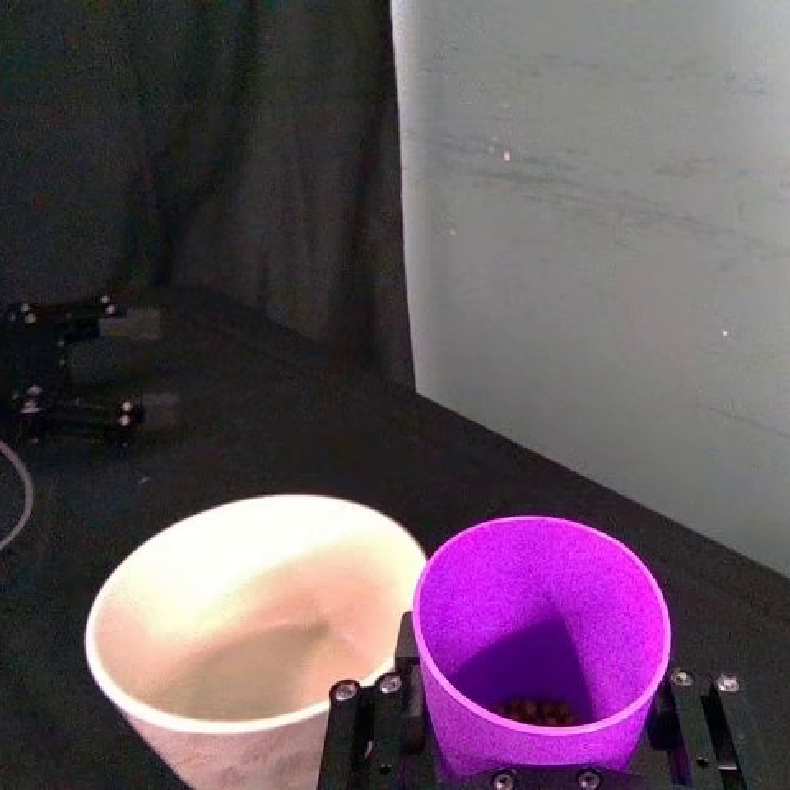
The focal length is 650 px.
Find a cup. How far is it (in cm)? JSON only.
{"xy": [267, 599], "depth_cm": 32.4}
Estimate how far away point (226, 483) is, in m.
0.473
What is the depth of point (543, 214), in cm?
80.4
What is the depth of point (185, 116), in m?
0.780
